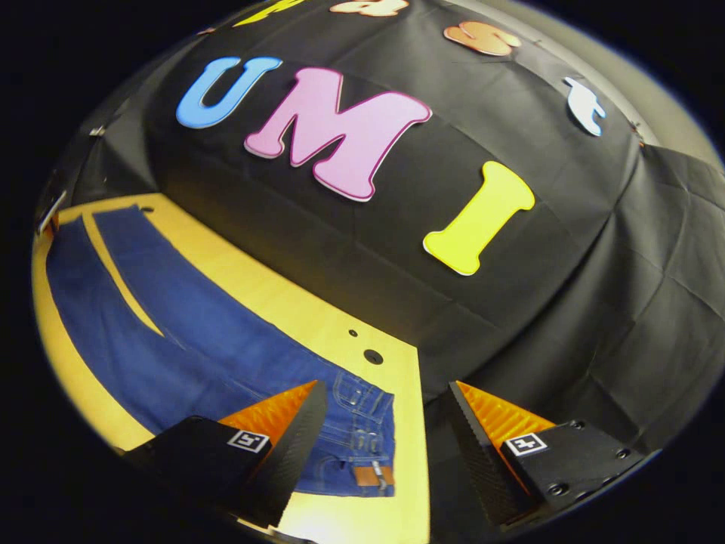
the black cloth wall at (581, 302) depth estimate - 501 millimeters
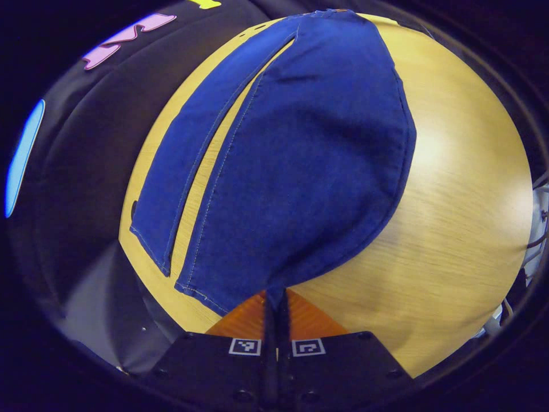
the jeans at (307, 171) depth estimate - 160 millimeters
